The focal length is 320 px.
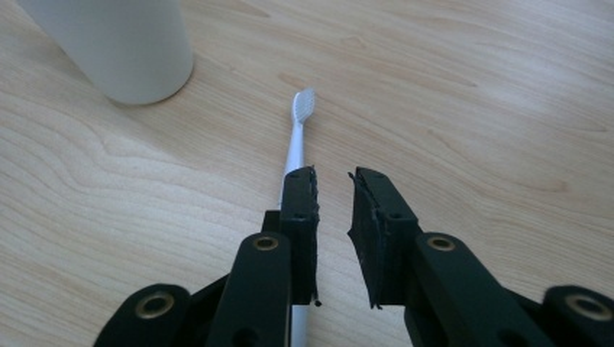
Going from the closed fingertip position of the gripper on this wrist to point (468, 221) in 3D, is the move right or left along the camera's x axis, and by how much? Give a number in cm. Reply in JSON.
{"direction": "right", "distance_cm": 9.3}

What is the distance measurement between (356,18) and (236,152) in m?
0.158

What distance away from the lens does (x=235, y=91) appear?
8.95 inches

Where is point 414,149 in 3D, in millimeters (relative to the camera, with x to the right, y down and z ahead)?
(74, -16, 215)

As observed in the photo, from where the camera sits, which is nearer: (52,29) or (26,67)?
(52,29)

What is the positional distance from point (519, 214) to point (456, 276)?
0.177 meters

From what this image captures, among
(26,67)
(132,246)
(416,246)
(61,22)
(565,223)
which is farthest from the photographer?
(26,67)

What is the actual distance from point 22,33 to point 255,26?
0.176m

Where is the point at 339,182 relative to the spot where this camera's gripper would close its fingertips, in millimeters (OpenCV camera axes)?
(12, 0, 90)

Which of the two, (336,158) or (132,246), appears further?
(336,158)

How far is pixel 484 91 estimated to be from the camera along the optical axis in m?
0.240

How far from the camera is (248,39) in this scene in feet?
0.815

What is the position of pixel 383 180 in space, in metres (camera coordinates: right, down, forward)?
(0.023, 0.002, 0.093)

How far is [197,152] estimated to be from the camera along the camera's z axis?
20.6 centimetres

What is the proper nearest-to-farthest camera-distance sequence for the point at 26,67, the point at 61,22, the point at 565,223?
the point at 61,22 < the point at 565,223 < the point at 26,67

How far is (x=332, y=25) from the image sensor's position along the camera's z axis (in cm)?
26.0

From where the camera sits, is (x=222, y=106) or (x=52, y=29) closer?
(x=52, y=29)

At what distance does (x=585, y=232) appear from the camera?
0.649 feet

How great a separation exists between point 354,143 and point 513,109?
12.7 cm

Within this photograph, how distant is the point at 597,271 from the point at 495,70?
6.14 inches

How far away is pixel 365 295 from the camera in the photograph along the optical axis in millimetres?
175

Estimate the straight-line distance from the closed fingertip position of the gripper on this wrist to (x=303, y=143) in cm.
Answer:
10.4

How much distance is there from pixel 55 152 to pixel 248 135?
0.403ft

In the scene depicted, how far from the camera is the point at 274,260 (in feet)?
0.211

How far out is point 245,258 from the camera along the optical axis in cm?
6.5

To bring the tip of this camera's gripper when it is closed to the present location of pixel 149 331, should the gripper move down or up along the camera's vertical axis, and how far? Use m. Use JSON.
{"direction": "down", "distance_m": 0.019}

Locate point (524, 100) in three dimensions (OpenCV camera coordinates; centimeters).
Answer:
(16.7, -5.6, 23.8)
